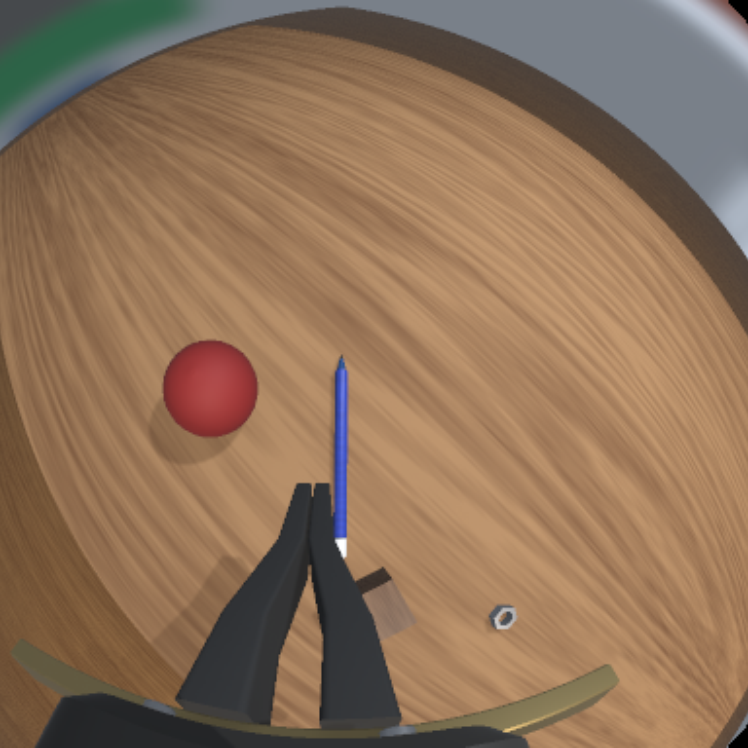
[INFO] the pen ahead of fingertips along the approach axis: 77 millimetres
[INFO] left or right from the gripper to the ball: left
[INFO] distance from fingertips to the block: 86 millimetres
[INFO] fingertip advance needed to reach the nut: 18 millimetres
